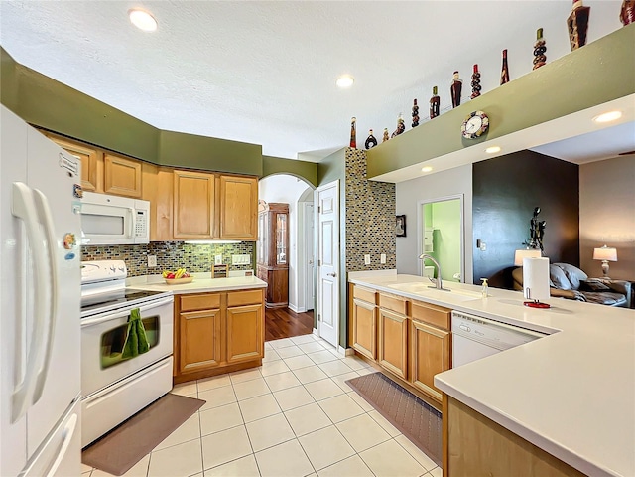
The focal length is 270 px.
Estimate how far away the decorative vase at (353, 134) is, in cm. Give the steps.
Edges: (353, 117), (353, 148)
Actual size ≈ 35.8 cm
Apparent size = 148 - 117 = 31 px
Depth = focal length * actual size / apparent size = 270 * 35.8 / 31 = 311.8 cm
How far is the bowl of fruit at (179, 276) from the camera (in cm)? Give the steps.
Edges: (164, 281), (192, 276)
Actual size ≈ 30.6 cm
Apparent size = sqrt((192 - 164)^2 + (281 - 276)^2) = 28 px
Depth = focal length * actual size / apparent size = 270 * 30.6 / 28 = 295.1 cm
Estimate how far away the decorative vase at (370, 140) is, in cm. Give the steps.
Edges: (370, 128), (370, 148)
Actual size ≈ 24.0 cm
Apparent size = 148 - 128 = 20 px
Depth = focal length * actual size / apparent size = 270 * 24.0 / 20 = 324.0 cm
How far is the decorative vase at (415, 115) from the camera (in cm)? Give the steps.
Edges: (415, 98), (414, 127)
Actual size ≈ 27.4 cm
Apparent size = sqrt((415 - 414)^2 + (127 - 98)^2) = 29 px
Depth = focal length * actual size / apparent size = 270 * 27.4 / 29 = 255.1 cm
